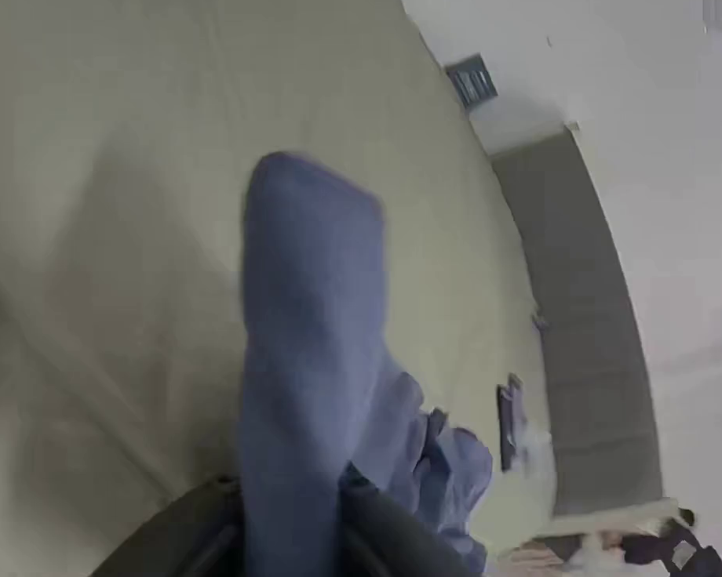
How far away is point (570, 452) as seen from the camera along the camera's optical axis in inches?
38.09

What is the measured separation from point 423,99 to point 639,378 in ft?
2.733

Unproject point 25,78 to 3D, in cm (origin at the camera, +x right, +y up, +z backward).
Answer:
(-12.9, 8.3, -12.7)

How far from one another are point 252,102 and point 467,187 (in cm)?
67.2

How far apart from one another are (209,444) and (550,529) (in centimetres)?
102.0

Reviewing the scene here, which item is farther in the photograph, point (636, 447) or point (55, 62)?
point (636, 447)

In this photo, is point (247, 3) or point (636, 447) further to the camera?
point (636, 447)

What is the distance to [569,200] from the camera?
125.1 cm

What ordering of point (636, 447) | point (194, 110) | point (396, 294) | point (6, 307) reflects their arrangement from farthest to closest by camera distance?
point (636, 447) > point (396, 294) > point (194, 110) > point (6, 307)

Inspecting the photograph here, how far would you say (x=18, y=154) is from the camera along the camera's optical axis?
125 millimetres

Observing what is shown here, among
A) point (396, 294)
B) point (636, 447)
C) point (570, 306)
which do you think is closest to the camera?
point (396, 294)

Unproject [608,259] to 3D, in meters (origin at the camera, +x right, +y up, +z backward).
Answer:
(0.690, 0.075, -1.127)

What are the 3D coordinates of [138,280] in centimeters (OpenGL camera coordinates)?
(-9.2, 0.3, -16.9)

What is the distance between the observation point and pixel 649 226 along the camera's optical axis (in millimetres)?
1962

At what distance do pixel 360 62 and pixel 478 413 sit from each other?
48.1cm

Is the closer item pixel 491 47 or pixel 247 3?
pixel 247 3

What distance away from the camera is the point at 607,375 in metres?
1.007

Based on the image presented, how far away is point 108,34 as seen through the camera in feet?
0.546

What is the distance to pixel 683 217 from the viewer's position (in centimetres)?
188.0

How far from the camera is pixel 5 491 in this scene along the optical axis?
103 millimetres

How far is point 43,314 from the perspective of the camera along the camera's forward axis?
12.9 cm

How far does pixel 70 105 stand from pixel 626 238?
2.428 metres

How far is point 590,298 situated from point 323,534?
3.946 ft
